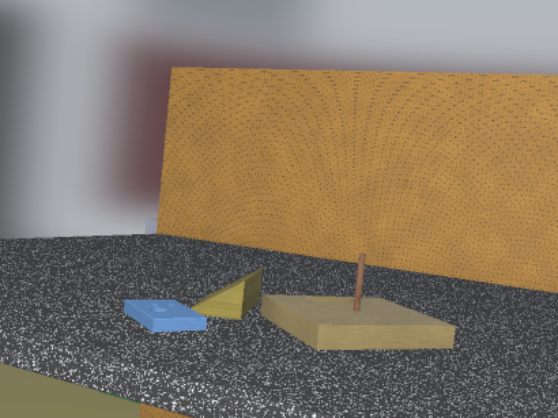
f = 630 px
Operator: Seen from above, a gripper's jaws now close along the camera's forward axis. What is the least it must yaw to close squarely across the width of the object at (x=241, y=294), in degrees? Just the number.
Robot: 83
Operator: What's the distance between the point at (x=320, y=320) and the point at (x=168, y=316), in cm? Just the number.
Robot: 16.1
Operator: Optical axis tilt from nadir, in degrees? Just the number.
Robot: 88
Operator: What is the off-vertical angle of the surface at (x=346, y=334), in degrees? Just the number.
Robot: 0
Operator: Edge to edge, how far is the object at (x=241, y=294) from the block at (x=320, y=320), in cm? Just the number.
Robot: 1.7
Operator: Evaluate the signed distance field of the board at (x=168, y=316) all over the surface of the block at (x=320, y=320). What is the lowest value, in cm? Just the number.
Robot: 9.4
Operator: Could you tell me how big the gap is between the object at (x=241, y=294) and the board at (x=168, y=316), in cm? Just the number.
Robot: 0.8
